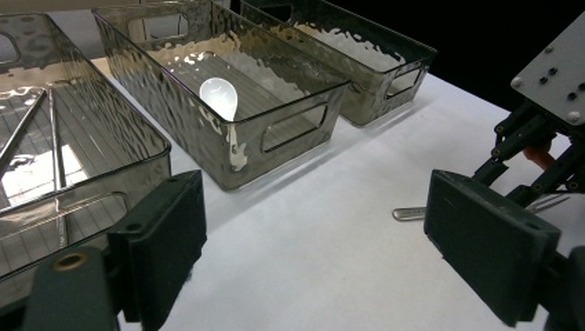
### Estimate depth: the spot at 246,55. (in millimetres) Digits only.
407

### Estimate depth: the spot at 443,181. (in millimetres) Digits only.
86

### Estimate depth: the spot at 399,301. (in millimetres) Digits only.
221

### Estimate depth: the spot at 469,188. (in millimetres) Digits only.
80

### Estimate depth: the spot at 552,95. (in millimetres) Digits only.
214

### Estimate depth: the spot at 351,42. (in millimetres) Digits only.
505

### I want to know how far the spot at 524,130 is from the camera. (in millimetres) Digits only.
258

